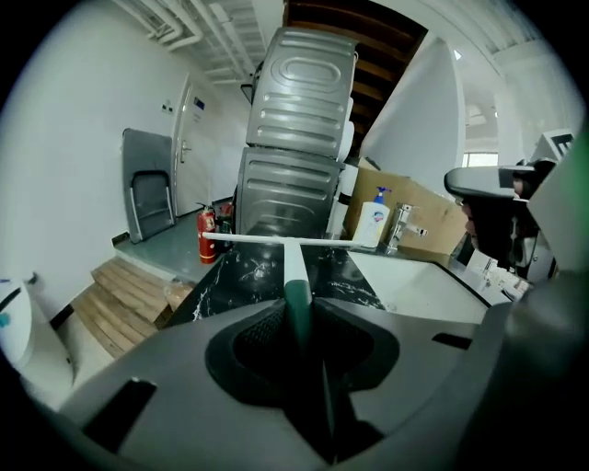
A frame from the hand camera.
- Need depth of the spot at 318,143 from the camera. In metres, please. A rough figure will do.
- 0.60 m
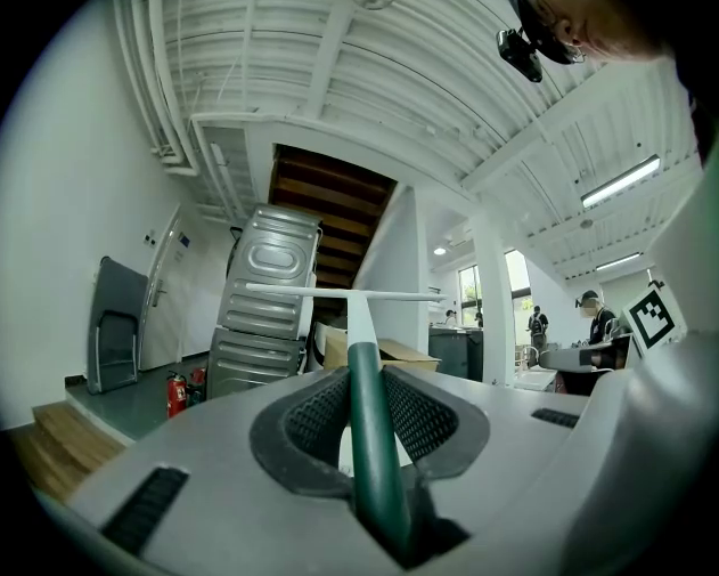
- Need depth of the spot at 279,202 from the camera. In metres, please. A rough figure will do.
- 1.68 m
